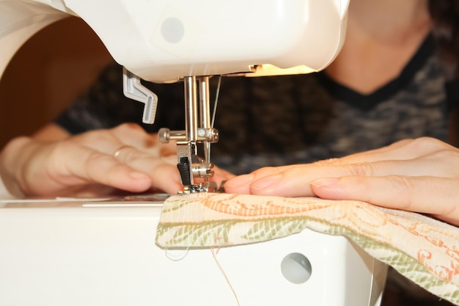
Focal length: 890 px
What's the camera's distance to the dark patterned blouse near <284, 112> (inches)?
Roughly 31.6 inches.
